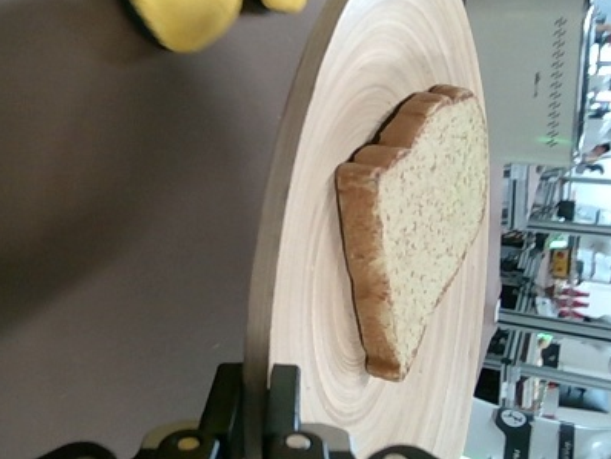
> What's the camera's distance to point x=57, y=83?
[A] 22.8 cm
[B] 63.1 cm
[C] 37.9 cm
A
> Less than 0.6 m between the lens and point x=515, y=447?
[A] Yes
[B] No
B
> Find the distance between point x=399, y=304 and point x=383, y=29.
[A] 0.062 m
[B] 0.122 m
B
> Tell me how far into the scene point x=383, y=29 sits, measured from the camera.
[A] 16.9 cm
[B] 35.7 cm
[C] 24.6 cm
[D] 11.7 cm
C
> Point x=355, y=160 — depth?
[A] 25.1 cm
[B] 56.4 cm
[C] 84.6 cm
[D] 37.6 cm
A
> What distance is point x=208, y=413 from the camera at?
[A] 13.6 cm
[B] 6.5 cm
A
